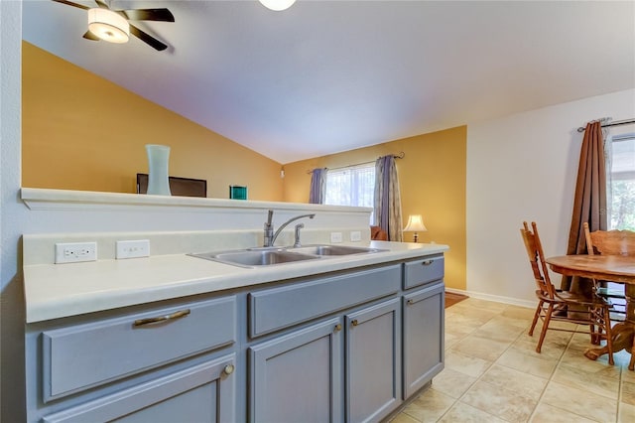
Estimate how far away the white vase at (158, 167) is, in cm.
148.4
